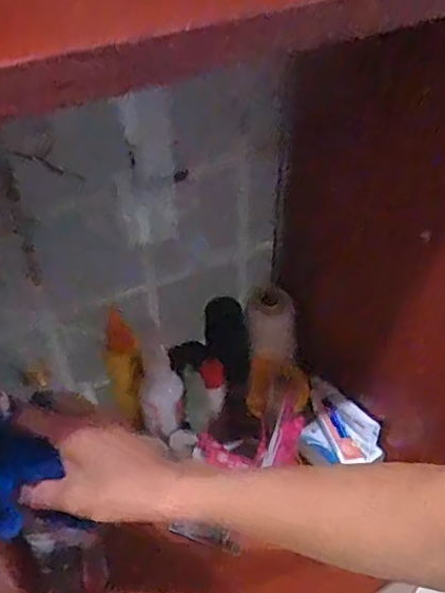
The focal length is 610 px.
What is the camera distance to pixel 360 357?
665 mm

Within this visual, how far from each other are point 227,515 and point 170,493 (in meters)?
0.043

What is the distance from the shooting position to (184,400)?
628mm

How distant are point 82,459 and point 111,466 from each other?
0.021 m

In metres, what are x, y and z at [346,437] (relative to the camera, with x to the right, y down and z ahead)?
(0.132, 0.150, 0.632)

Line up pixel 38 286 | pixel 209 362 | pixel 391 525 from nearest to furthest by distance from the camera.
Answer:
pixel 391 525
pixel 38 286
pixel 209 362

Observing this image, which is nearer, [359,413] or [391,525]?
[391,525]

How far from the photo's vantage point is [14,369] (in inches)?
23.03

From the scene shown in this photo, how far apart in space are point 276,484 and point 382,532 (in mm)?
75

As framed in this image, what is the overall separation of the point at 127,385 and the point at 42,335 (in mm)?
98

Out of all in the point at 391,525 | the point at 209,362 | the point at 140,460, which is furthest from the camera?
the point at 209,362

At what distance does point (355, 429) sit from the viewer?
63.2 centimetres

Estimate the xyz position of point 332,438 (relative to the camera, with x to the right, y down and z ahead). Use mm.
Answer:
(117, 151, 634)

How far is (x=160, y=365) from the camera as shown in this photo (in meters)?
0.622

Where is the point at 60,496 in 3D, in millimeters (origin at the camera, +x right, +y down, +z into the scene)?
(-114, 141, 409)

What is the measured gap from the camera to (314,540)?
394 millimetres

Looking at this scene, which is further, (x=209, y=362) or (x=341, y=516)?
(x=209, y=362)

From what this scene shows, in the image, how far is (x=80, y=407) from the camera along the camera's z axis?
602mm

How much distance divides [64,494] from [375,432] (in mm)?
345

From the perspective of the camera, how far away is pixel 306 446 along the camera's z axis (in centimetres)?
63.9

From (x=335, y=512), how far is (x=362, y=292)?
0.969 feet

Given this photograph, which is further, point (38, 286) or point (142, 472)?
point (38, 286)

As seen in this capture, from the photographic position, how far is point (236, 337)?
0.687 m
